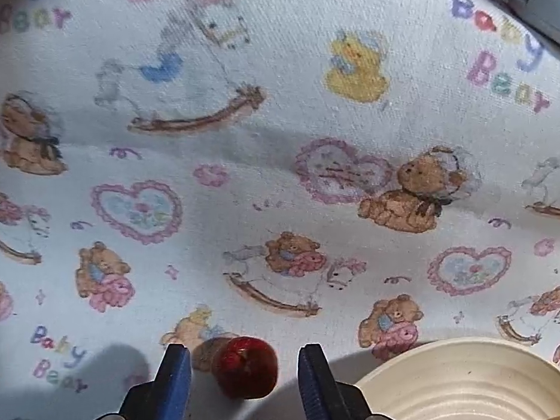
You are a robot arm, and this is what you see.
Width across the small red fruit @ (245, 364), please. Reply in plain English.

Side to side, the width of the small red fruit @ (245, 364) is about 26 millimetres.

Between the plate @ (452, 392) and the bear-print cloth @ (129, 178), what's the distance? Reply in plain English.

The Euclidean distance from the plate @ (452, 392) to the bear-print cloth @ (129, 178) measures 155 millimetres.

